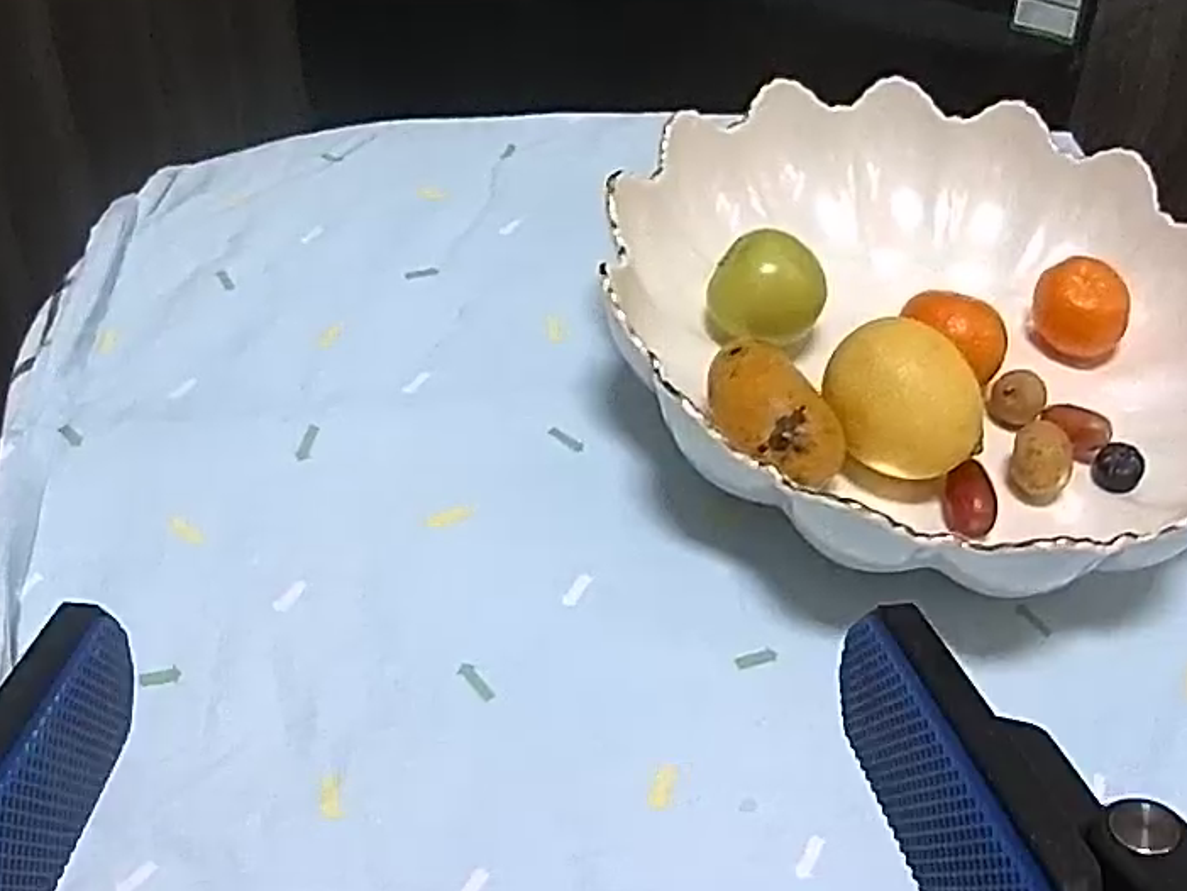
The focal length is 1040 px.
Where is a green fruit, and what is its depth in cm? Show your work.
Position in the image: (766, 290)
Opposite edges: (710, 280), (825, 289)
Apparent size = √((825 - 710)² + (289 - 280)²) = 115 px
Physical size ≈ 4.6 cm
Depth = focal length · physical size / apparent size = 1040 · 4.6 / 115 = 41.6 cm
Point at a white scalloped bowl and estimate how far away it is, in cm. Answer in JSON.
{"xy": [906, 199], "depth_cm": 46.5}
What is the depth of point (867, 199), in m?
0.47
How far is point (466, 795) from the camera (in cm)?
28.3
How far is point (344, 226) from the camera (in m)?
0.50
